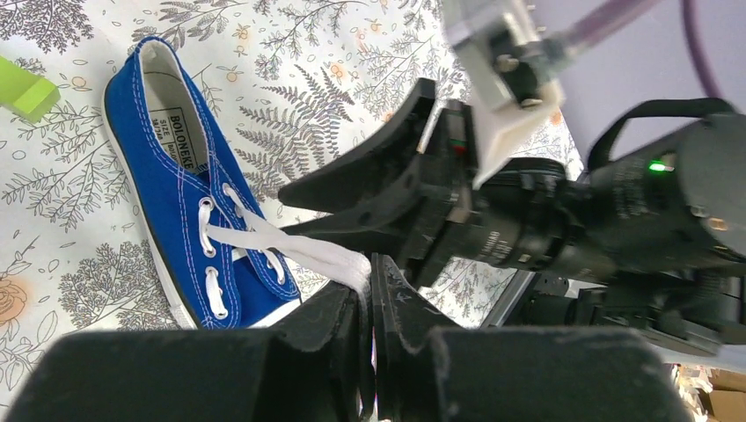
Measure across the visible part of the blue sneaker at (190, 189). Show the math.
Actual size ≈ 7.3 cm
Edge pixels: (140, 213), (238, 167)
Apparent size = √((238 - 140)² + (213 - 167)²) = 108 px
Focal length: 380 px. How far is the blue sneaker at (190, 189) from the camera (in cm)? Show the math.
Distance from the camera = focal length × actual size / apparent size = 380 × 7.3 / 108 = 25.7 cm
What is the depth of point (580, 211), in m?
0.18
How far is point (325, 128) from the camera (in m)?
0.38
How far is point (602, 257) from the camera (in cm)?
19.7
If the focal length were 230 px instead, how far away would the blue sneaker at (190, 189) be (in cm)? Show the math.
Distance from the camera = focal length × actual size / apparent size = 230 × 7.3 / 108 = 15.5 cm
